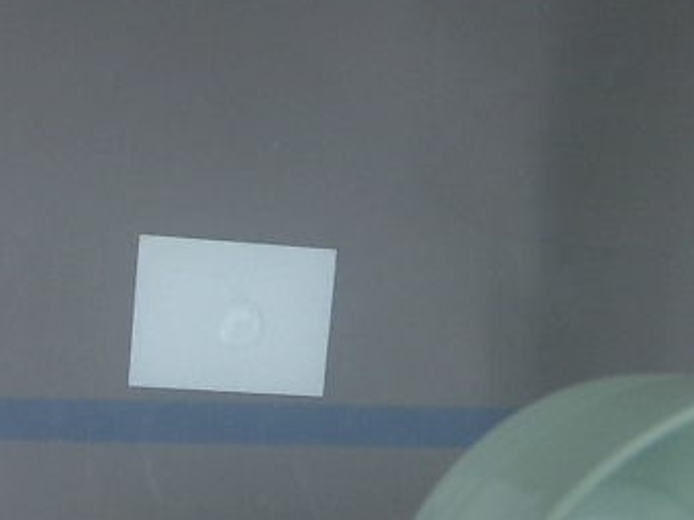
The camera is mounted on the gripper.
the point at <68, 443> distance from lens (millimeters) ... 216
distance from camera to the point at <227, 319> (millimeters) ... 217
estimated depth of the point at <668, 74> (millimeters) ... 225
measured depth of the point at <29, 427> (millimeters) ... 214
